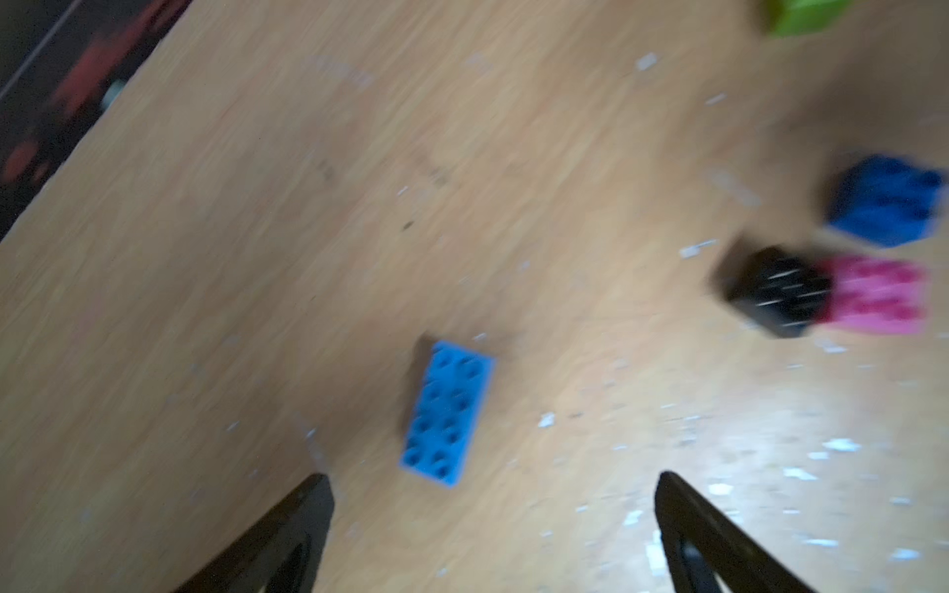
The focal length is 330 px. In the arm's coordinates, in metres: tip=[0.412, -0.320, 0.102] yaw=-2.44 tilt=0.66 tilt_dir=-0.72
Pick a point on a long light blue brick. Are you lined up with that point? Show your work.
Long light blue brick: at (448, 413)
Spot straight below the gripper: (504, 429)
Gap right in the image: about -0.026 m
Gap up in the image: about 0.011 m
Image right, in the arm's axes = (cos(yaw), sin(yaw)) = (cos(-2.44), sin(-2.44)) = (-0.764, -0.645)
Image up, in the arm's axes = (-sin(yaw), cos(yaw)) = (0.645, -0.764)
Move = gap right * image right + gap up * image up = -0.026 * (-0.764, -0.645) + 0.011 * (0.645, -0.764) = (0.027, 0.008) m
New position = tip + move = (0.412, -0.320) + (0.027, 0.008) = (0.439, -0.312) m
Distance to move = sqrt(0.027^2 + 0.008^2) = 0.028 m
Lined up (within 0.02 m)? 0.028 >= 0.02, so no
